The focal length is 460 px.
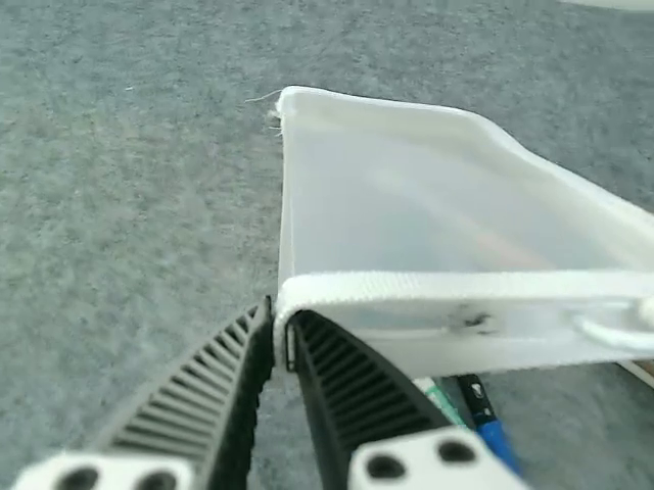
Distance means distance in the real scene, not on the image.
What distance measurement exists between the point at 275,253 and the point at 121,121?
0.130m

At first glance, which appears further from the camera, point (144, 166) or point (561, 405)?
point (144, 166)

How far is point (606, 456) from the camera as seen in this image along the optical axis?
210mm

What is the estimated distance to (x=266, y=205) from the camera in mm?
257

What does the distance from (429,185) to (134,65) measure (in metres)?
0.209

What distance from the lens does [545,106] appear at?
12.62 inches

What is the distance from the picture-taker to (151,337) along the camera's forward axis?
0.704ft

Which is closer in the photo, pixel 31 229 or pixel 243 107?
pixel 31 229

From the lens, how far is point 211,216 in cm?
25.0

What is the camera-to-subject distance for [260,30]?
33.4cm

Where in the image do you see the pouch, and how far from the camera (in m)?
[409,214], 0.232 m

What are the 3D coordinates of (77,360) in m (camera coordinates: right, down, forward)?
(-0.111, 0.051, 0.207)

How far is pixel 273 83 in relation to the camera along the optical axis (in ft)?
1.009

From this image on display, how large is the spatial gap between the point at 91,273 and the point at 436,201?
0.176 m

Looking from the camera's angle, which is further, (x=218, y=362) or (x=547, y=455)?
(x=547, y=455)

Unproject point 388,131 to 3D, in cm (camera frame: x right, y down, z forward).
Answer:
(3.4, -6.3, 25.2)

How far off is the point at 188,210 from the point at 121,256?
4.1 centimetres

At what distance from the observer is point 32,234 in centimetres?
23.6
